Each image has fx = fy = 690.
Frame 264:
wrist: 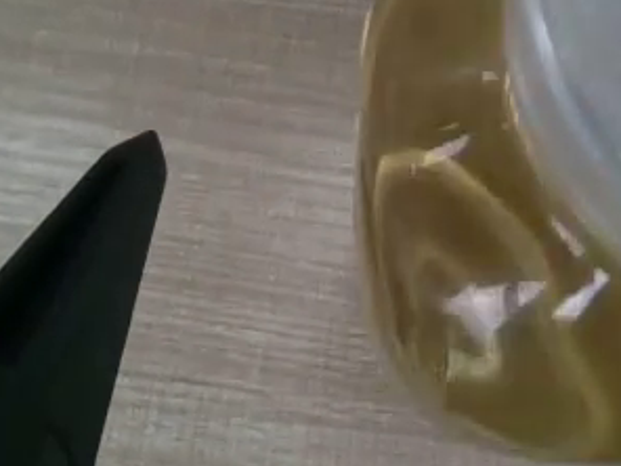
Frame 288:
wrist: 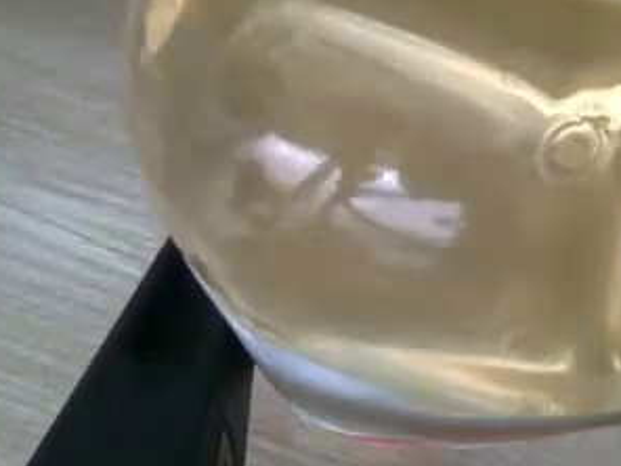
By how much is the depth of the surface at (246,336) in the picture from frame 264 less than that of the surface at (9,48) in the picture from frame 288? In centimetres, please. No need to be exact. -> 5 cm.
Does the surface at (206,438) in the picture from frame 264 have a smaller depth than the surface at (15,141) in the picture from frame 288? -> Yes.
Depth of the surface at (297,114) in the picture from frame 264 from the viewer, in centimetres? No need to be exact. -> Approximately 22 cm.
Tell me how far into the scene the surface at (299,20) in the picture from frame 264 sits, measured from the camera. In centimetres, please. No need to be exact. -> Approximately 22 cm.
